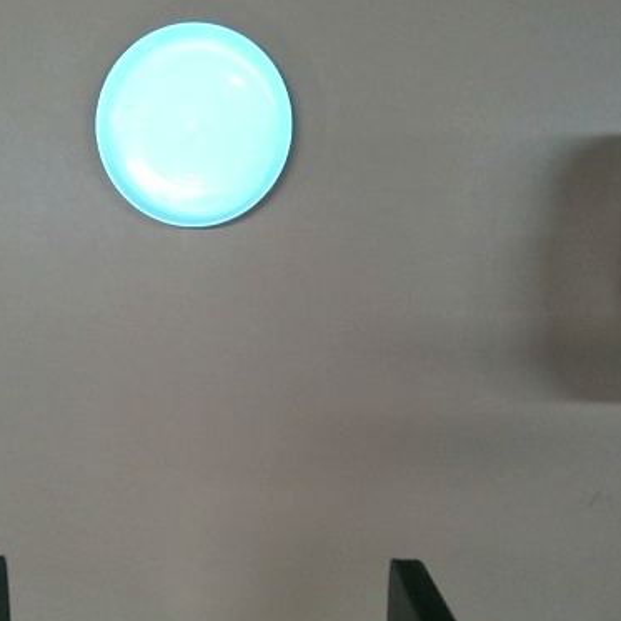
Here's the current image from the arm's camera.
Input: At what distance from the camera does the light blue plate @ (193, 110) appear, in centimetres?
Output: Depth: 61.2 centimetres.
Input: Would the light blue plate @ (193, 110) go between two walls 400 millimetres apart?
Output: Yes
